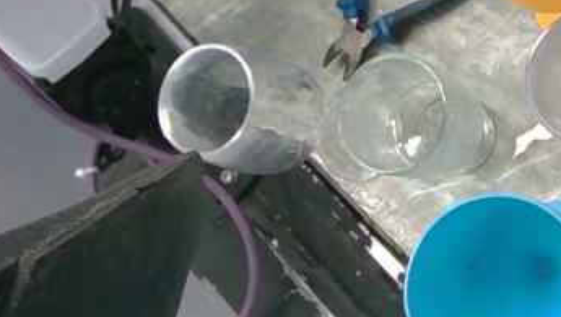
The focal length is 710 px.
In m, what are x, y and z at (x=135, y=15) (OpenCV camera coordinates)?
(-0.123, -0.126, 0.644)

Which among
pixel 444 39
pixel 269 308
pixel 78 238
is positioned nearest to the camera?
pixel 78 238

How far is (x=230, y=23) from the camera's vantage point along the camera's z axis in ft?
1.952

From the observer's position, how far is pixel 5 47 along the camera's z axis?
441 mm

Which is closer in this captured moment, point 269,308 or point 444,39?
point 444,39

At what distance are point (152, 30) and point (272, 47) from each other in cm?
12.2

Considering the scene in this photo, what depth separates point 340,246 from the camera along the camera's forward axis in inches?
20.68

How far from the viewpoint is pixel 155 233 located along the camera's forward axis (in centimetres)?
13.3

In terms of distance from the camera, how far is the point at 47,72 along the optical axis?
1.515 feet

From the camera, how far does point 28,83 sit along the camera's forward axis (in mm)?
465

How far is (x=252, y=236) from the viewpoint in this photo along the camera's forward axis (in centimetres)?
53.4

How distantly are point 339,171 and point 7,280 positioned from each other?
0.443m

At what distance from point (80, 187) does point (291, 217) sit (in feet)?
0.691

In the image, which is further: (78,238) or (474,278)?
(474,278)

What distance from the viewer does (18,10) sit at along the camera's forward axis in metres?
0.425

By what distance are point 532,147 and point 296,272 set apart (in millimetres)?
197

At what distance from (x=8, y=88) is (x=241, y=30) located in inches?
10.13

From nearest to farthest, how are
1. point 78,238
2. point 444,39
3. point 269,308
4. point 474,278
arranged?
point 78,238, point 474,278, point 444,39, point 269,308

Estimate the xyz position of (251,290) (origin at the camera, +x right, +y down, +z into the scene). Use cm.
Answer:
(-1.7, 8.9, 51.0)

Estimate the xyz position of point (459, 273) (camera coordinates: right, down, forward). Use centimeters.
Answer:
(9.1, 5.9, 35.7)

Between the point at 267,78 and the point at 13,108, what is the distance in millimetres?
414

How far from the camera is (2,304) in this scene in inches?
3.60

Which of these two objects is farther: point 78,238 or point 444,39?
point 444,39
